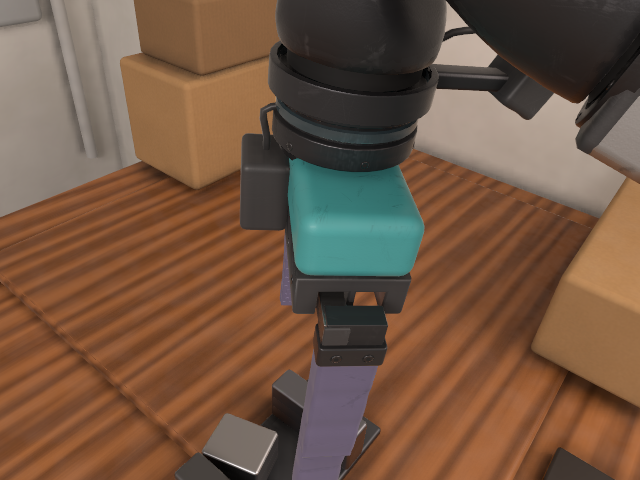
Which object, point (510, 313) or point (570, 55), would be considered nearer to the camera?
point (570, 55)

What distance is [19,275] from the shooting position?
38.65 inches

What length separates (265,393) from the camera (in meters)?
0.80

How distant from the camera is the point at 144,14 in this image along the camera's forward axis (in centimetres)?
115.3

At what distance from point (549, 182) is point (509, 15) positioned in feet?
4.42

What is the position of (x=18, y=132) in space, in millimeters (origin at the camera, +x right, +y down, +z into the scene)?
(-1352, -482, 2306)

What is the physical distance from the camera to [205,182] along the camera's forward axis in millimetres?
1260

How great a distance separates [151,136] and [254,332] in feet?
2.07

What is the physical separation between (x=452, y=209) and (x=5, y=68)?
6.492 feet

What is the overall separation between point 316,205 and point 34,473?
28.37 inches

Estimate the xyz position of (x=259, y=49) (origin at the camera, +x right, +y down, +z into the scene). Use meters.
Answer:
(-0.145, -0.456, 1.232)

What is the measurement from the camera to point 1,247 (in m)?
1.08

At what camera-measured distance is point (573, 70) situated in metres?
0.14

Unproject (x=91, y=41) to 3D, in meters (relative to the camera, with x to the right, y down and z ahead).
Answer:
(-1.065, -0.925, 2.396)

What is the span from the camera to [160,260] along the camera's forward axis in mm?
1042

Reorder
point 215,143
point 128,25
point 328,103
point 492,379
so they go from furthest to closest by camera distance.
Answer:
1. point 128,25
2. point 215,143
3. point 492,379
4. point 328,103

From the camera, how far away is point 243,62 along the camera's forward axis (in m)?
1.21

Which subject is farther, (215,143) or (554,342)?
(215,143)

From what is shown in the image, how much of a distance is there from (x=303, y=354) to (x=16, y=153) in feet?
6.83

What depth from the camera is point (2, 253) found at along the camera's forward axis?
1030mm

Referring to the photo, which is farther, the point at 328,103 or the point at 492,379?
the point at 492,379

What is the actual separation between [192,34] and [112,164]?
1.88 meters

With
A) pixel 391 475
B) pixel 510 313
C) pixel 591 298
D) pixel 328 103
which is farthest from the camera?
pixel 510 313
